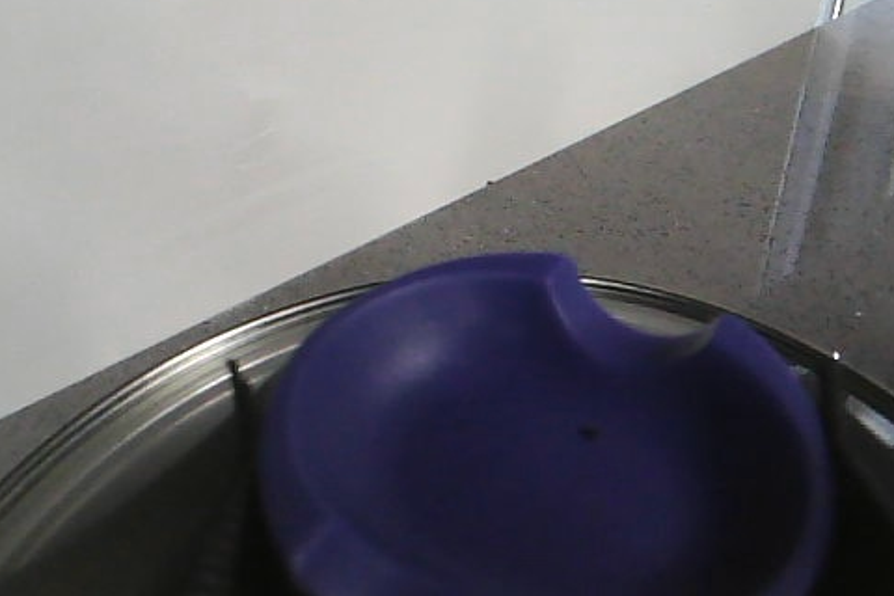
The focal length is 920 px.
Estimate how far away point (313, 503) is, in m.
0.09
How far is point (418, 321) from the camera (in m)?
0.11
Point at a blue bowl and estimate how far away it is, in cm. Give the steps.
Location: (507, 472)
Edges: (261, 455), (827, 455)
Apparent span = 827 - 261 = 566 px
Real span ≈ 5.7 cm
Depth = focal length * real span / apparent span = 920 * 5.7 / 566 = 9.3 cm
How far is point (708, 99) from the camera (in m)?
0.60
